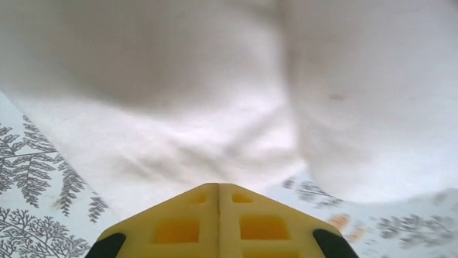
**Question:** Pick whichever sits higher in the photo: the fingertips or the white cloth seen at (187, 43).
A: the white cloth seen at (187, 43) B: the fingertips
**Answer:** A: the white cloth seen at (187, 43)

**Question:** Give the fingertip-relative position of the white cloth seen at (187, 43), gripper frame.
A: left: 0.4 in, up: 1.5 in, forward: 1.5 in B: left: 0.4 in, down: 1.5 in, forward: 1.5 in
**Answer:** A: left: 0.4 in, up: 1.5 in, forward: 1.5 in

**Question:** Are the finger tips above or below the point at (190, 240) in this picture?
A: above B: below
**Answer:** A: above

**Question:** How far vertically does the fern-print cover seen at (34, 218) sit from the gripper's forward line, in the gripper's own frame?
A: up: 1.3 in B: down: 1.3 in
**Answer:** B: down: 1.3 in

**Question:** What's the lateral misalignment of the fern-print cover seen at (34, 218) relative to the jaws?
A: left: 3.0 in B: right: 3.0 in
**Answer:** A: left: 3.0 in

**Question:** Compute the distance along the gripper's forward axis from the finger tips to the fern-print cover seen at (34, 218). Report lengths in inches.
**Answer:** 0.8 in.

